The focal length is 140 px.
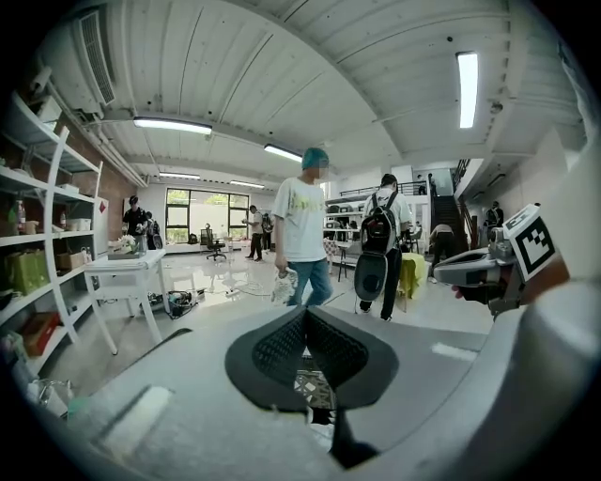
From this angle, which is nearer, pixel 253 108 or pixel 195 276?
pixel 253 108

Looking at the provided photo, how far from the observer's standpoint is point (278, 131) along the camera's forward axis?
7.569 feet

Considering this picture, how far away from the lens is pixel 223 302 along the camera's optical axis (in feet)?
5.726

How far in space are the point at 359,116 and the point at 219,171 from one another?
371.2 cm

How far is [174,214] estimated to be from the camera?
409.6cm

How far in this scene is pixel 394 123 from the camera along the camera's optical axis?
5.826 feet

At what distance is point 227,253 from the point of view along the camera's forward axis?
16.397ft

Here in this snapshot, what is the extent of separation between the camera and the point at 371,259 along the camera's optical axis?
1.280m

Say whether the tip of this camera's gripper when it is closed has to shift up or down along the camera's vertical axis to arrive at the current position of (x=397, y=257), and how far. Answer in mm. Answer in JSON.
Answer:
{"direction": "down", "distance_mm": 149}

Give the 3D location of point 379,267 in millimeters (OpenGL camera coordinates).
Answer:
(724, -296, -1225)

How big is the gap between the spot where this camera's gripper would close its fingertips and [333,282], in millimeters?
2709

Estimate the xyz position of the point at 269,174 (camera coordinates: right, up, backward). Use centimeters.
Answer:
(-108.9, 203.8, -439.1)

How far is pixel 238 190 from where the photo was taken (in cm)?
511.4

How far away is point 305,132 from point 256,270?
3163mm

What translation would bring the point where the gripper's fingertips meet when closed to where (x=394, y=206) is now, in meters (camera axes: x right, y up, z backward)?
(0.838, 0.328, -1.051)

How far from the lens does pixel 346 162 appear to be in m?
3.548

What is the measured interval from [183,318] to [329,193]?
6.876m

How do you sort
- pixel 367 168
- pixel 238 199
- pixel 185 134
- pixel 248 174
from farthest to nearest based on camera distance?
pixel 238 199 > pixel 248 174 > pixel 367 168 > pixel 185 134

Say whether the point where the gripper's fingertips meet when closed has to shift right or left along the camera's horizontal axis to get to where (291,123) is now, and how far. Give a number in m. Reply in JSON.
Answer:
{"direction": "left", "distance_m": 0.207}

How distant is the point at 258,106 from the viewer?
1.636 metres

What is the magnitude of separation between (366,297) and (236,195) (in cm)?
555.8

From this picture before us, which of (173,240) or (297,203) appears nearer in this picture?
(297,203)

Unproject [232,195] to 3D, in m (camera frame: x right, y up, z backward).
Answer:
(-2.763, 1.573, -5.106)

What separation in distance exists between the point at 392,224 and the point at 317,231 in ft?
2.184

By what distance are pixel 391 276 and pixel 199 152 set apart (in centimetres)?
436.0

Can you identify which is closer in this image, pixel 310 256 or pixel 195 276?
pixel 310 256

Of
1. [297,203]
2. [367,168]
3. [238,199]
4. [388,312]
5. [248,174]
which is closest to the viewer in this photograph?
[297,203]
